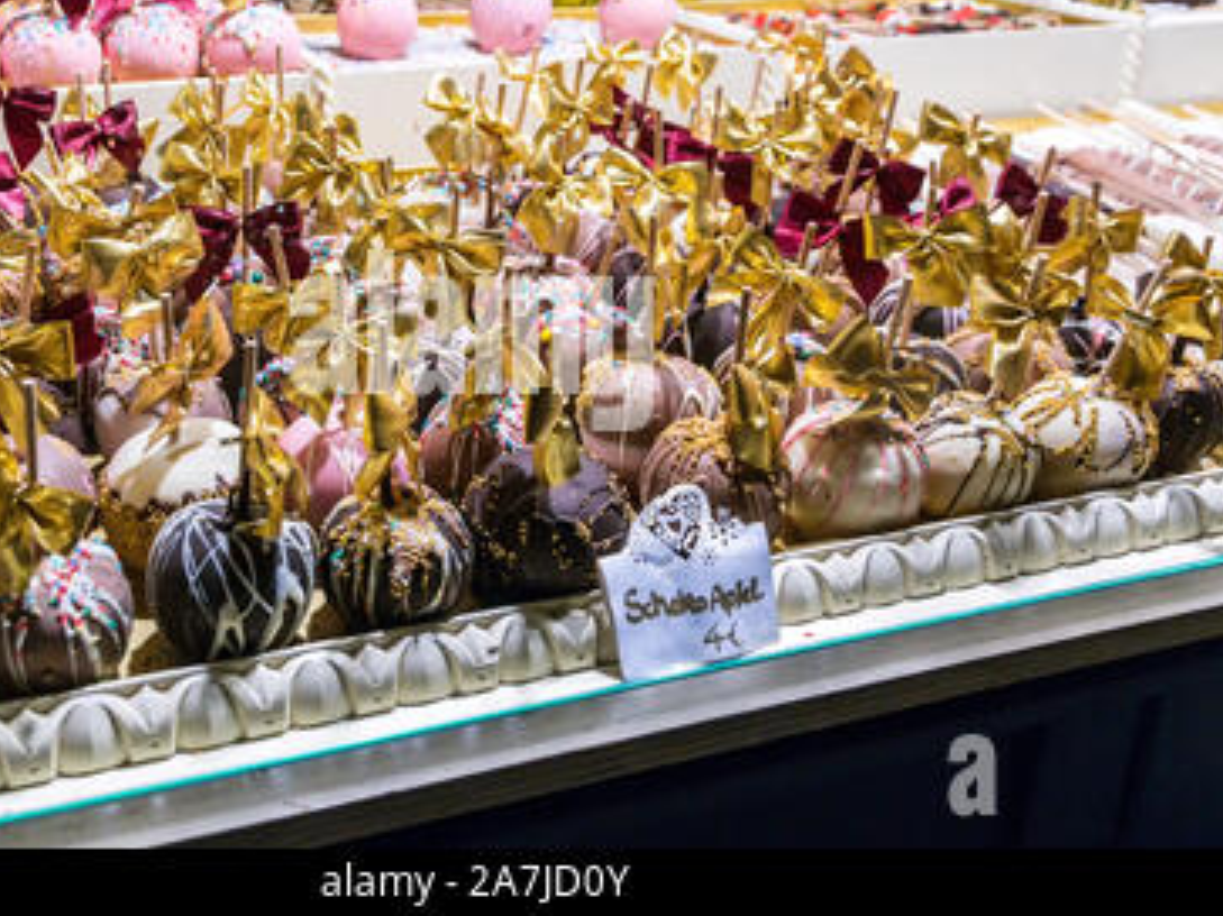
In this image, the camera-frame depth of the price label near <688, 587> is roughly 108.1 cm.
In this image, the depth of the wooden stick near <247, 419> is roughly 102.4 cm.
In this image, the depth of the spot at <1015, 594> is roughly 118.0 cm.
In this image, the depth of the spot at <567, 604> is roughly 108.9 cm.
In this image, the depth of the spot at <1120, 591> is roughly 122.6 cm.
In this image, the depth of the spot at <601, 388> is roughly 118.2 cm.
